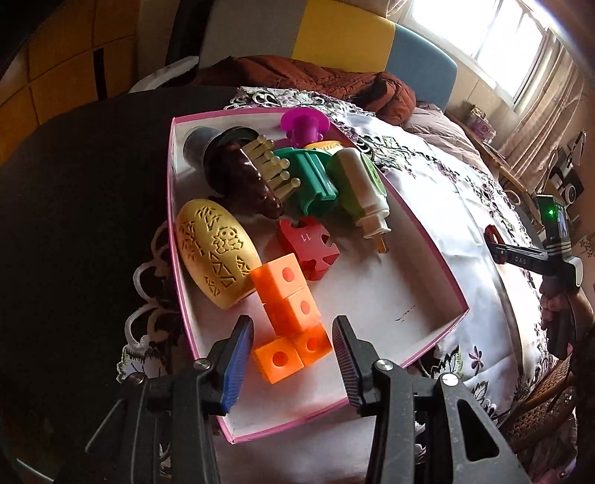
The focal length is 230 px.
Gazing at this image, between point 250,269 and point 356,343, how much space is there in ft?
0.226

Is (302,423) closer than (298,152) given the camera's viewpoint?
Yes

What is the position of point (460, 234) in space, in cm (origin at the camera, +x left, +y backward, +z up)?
(-23.1, -25.0, 3.5)

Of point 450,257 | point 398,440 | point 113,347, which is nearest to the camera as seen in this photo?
point 398,440

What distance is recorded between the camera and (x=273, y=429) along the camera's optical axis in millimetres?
85

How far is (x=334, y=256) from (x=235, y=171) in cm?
8.9

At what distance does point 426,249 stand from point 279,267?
13.6cm

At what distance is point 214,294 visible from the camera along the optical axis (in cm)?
12.4

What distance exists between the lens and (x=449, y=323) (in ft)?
0.477

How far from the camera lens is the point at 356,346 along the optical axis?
9.0 centimetres

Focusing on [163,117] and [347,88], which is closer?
[163,117]

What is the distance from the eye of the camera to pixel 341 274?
168 millimetres

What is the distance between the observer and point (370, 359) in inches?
3.19

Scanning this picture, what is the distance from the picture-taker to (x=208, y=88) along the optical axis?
33.5 cm

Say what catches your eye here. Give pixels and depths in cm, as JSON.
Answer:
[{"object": "red puzzle block", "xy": [308, 245], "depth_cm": 15.5}, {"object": "pink-rimmed white box", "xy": [390, 298], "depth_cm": 16.6}, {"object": "green-and-white bottle", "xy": [360, 186], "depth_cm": 16.1}]

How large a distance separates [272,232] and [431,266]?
137 millimetres

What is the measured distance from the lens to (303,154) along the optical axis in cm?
17.9

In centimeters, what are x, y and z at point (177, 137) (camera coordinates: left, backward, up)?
(13.3, -21.3, 14.2)
